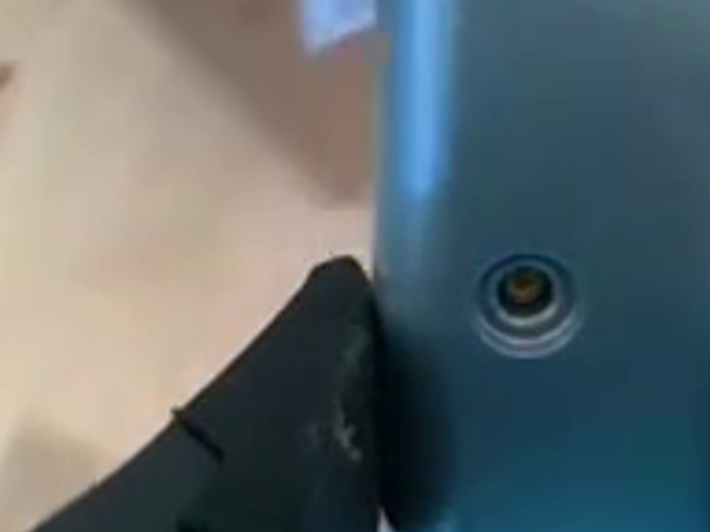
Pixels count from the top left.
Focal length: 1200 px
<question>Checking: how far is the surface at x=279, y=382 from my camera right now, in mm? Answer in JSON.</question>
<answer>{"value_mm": 83}</answer>
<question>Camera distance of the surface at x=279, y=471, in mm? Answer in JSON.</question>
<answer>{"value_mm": 72}</answer>
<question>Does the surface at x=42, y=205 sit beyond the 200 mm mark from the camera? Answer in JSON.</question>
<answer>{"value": true}</answer>
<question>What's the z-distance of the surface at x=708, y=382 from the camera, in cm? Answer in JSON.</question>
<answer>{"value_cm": 9.2}</answer>
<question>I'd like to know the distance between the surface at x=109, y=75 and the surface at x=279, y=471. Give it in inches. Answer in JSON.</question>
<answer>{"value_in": 13.7}</answer>
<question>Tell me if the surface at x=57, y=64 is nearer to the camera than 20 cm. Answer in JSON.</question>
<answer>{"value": false}</answer>
